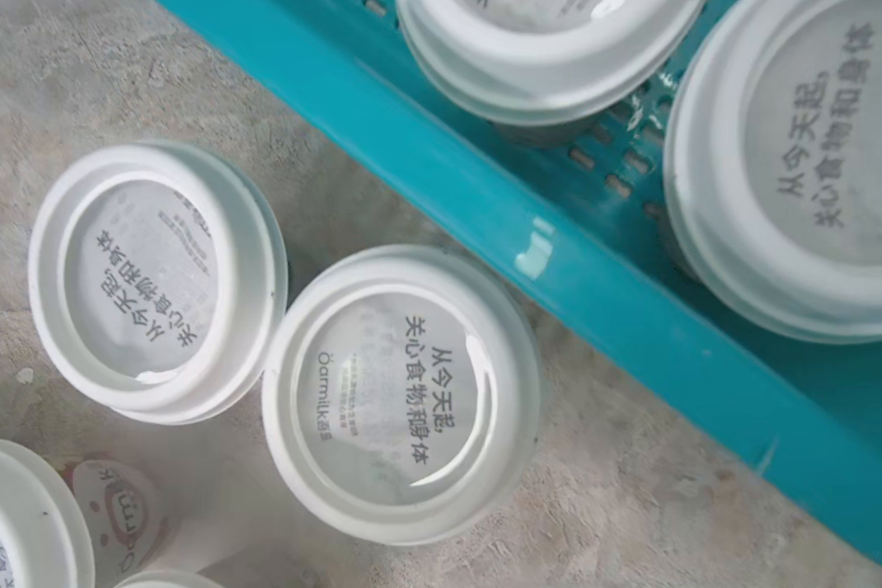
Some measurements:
the white-lidded yogurt cup located at (401, 389) aperture needed (millimeters) ... 69
